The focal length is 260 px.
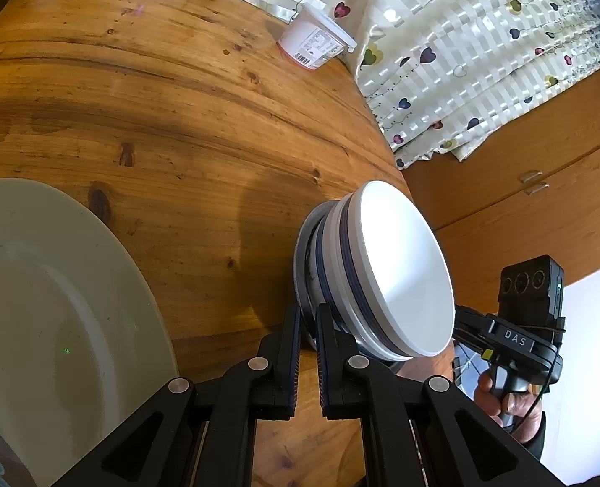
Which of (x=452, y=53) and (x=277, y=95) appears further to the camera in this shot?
(x=452, y=53)

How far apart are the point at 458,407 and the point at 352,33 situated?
2.356 ft

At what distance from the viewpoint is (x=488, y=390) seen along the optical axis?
6.30 inches

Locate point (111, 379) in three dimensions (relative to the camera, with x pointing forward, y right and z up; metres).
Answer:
(0.066, -0.070, -0.049)

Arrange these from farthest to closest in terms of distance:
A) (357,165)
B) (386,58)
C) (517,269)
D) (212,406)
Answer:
1. (386,58)
2. (357,165)
3. (517,269)
4. (212,406)

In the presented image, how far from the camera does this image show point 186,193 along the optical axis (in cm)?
14.7

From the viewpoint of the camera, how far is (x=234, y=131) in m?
0.195

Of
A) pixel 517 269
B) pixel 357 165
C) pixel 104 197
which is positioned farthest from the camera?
pixel 357 165

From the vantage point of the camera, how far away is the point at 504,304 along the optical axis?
8.27 inches

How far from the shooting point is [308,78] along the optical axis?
1.128ft

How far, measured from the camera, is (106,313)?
7.2 centimetres

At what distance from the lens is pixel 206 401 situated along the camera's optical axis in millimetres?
62

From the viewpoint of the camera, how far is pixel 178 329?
116 mm

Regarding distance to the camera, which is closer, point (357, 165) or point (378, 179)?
point (357, 165)

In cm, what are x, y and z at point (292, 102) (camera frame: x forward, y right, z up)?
(27.7, -1.0, 16.9)

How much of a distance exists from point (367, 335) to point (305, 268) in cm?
4.8

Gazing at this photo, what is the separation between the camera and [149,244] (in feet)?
0.398

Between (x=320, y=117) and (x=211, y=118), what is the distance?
6.81 inches

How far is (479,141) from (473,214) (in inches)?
12.03

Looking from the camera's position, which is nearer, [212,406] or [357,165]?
[212,406]

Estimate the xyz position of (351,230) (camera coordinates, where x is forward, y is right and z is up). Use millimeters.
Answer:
(118, 24, 6)

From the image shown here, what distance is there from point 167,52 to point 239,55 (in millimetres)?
101

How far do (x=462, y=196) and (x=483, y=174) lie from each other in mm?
132
